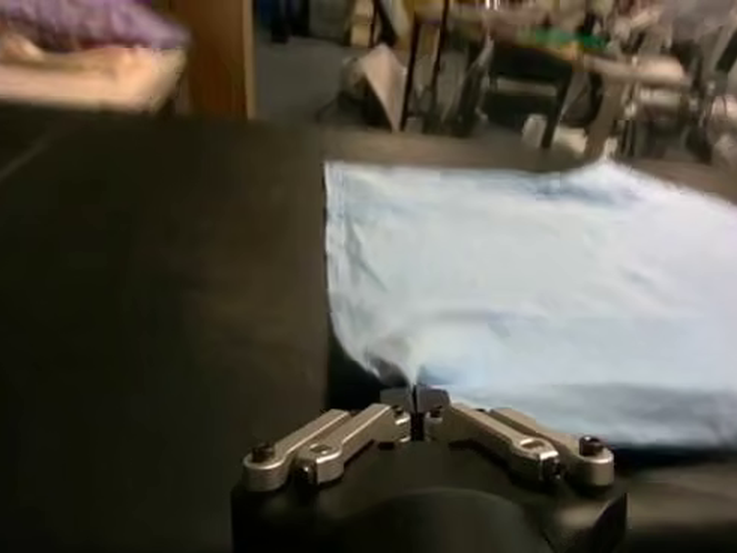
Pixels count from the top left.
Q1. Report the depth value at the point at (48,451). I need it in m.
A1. Estimated at 0.241 m.

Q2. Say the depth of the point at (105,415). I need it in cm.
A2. Its depth is about 26.3 cm.

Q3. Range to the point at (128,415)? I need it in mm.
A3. 264 mm from the camera.

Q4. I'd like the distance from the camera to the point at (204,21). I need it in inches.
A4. Close to 45.9 in.

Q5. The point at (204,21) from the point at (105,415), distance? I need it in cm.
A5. Close to 114.5 cm.

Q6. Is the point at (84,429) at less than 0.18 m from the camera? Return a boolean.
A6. false

